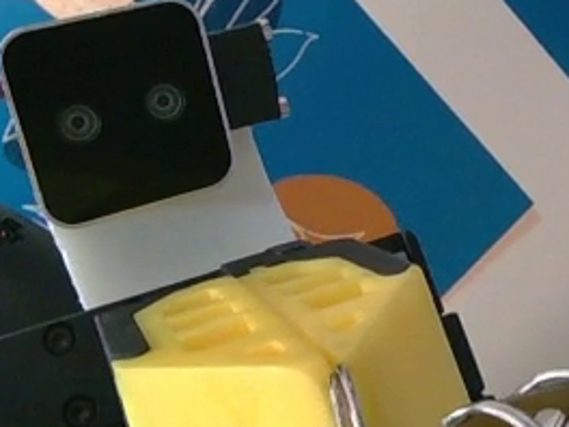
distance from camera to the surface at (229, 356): 11.6 cm
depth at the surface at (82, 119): 17.8 cm
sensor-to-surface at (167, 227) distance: 18.7 cm
